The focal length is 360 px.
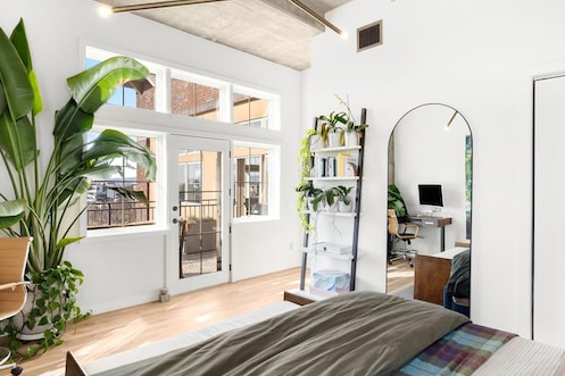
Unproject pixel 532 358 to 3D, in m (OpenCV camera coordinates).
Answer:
(1.03, 0.70, 1.41)

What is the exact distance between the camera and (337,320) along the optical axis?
1.66 meters

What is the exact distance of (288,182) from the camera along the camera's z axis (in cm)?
515

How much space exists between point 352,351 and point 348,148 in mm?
2463

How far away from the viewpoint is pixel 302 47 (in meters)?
4.41

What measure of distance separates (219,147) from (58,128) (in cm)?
169

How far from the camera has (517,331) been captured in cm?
248

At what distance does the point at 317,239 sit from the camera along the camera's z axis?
4.02m

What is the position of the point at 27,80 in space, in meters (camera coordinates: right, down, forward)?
(-1.92, -0.82, 2.85)

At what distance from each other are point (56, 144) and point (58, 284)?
1.17m

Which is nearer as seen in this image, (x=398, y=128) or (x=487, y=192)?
(x=487, y=192)

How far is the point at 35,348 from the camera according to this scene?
9.06 ft

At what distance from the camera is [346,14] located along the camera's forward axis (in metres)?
3.70

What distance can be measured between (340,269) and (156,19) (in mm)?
3259

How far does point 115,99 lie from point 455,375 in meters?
3.69

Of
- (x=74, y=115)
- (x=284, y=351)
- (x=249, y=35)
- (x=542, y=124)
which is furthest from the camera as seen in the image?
(x=249, y=35)

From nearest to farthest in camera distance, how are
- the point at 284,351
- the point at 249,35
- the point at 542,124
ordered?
the point at 284,351, the point at 542,124, the point at 249,35

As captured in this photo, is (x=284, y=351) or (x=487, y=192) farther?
(x=487, y=192)

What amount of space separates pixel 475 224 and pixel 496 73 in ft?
3.82

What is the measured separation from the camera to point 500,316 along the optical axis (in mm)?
2568

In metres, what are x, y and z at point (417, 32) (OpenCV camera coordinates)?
(1.20, -1.38, 3.07)

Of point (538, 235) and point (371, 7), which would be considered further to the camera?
point (371, 7)

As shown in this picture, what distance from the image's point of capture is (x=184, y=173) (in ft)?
13.7
